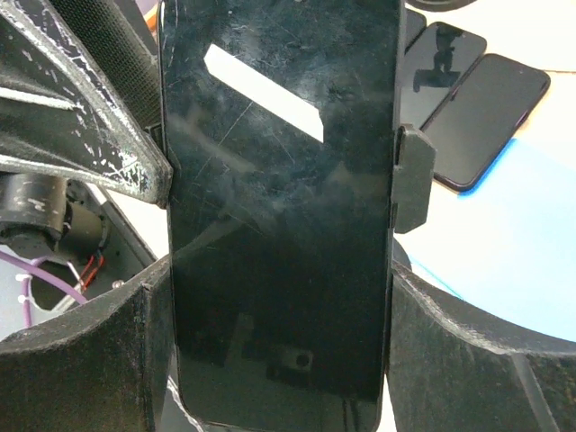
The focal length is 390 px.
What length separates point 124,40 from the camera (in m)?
0.132

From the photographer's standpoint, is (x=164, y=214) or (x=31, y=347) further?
(x=164, y=214)

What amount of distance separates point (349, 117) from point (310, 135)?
0.012 m

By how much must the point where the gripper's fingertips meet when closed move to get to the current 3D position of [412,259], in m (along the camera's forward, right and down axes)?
(0.228, 0.124, 0.024)

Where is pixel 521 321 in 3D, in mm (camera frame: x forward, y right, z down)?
(333, 200, 91)

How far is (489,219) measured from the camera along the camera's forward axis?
0.370m

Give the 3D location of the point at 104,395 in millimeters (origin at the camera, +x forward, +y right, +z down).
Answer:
(82, -39, 38)

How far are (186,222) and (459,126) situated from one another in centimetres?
35.8

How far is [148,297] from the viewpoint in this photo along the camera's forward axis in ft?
0.353

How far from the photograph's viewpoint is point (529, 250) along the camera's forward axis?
350 millimetres

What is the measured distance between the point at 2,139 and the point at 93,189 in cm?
41.9

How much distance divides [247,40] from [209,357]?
3.94 inches

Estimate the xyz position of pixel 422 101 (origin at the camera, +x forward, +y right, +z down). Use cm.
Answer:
(42.2, 14.4, -12.3)

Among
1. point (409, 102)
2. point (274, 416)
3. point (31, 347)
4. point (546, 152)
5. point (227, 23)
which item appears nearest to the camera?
point (31, 347)

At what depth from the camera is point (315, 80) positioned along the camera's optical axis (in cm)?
10.6

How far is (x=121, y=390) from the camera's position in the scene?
8.9 cm

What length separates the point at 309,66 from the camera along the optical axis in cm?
10.6

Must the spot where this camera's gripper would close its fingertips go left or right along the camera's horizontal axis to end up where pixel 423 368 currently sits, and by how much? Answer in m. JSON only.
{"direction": "right", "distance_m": 0.037}

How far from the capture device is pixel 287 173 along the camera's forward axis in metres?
0.113

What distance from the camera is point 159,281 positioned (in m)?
0.118

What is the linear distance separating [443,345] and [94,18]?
144mm

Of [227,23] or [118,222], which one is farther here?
[118,222]

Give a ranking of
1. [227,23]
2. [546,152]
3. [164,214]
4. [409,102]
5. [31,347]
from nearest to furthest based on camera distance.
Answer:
[31,347]
[227,23]
[546,152]
[409,102]
[164,214]

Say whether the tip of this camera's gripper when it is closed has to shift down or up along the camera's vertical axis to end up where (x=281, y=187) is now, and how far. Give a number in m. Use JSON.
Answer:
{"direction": "up", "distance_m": 0.026}

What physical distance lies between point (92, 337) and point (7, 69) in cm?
9.1

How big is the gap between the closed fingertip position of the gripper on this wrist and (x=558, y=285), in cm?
30.3
